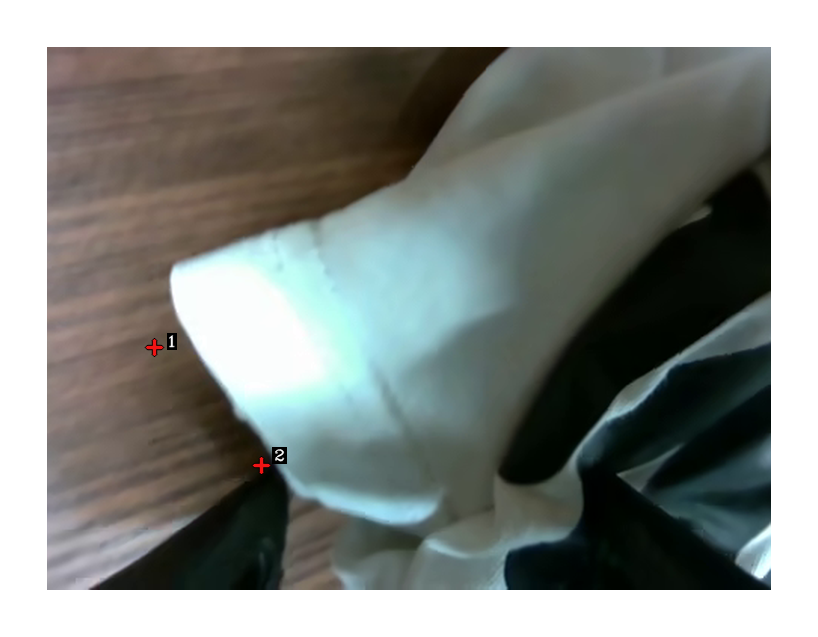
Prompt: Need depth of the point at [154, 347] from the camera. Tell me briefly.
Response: The point at [154, 347] appears at a camera distance of 80 millimetres.

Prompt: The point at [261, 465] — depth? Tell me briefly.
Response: The point at [261, 465] lies at roughly 95 millimetres from the camera.

